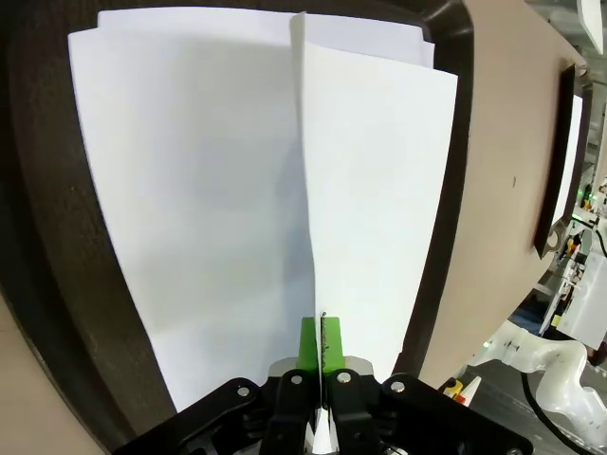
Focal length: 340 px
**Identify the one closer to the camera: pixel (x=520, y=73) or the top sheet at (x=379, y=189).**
the top sheet at (x=379, y=189)

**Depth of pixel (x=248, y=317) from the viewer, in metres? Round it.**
0.20 metres

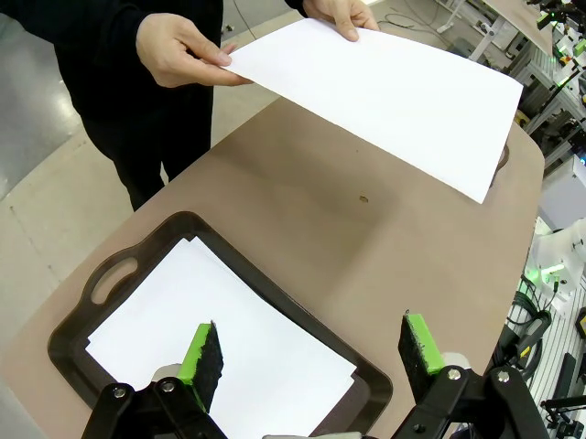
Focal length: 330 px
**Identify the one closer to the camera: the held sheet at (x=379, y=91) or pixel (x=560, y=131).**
the held sheet at (x=379, y=91)

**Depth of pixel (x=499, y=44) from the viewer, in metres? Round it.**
2.79 metres

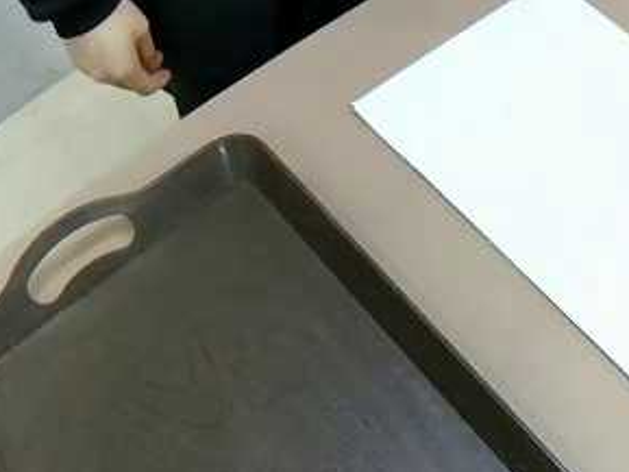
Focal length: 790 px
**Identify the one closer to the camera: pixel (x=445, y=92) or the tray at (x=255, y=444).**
the tray at (x=255, y=444)

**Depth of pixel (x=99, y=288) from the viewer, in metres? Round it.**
0.52 metres

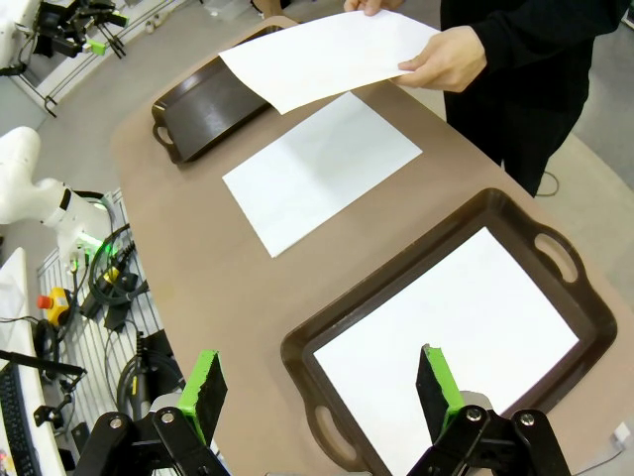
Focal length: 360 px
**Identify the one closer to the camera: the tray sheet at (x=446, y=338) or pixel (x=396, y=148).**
the tray sheet at (x=446, y=338)

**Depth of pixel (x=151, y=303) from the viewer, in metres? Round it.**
0.75 metres

